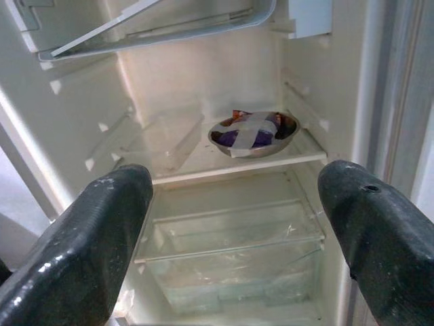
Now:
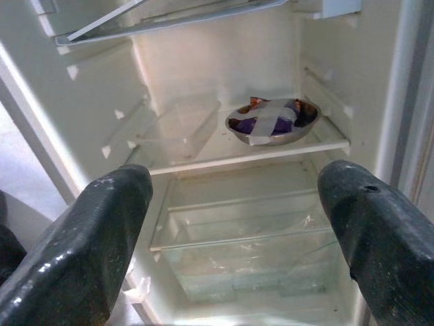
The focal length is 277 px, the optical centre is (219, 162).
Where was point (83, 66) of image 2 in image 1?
[66, 81]
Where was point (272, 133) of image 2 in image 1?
[253, 146]
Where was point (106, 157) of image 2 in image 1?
[90, 169]
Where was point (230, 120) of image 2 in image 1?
[212, 133]
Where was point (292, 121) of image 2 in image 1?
[272, 133]
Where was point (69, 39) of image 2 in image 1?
[53, 54]
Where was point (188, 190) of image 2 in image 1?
[174, 201]
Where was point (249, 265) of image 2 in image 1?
[234, 276]
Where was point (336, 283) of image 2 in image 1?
[319, 292]
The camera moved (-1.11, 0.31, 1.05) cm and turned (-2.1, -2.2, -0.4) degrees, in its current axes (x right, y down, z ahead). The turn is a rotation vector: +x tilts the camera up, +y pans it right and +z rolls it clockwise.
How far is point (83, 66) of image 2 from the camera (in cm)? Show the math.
Same point in image 1: (66, 81)
Lens distortion: small
Without the rotation = (66, 81) rotated by (2.1, 2.2, 0.4) degrees = (79, 71)
Shift in y = 71 − 66 = 5 px, too small to triangulate
Depth ≈ 40.6 cm
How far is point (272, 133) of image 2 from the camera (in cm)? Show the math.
Same point in image 1: (253, 146)
Lens distortion: small
Without the rotation = (253, 146) rotated by (2.1, 2.2, 0.4) degrees = (264, 136)
Shift in x = 264 − 272 = -8 px, too small to triangulate
Depth ≈ 43.2 cm
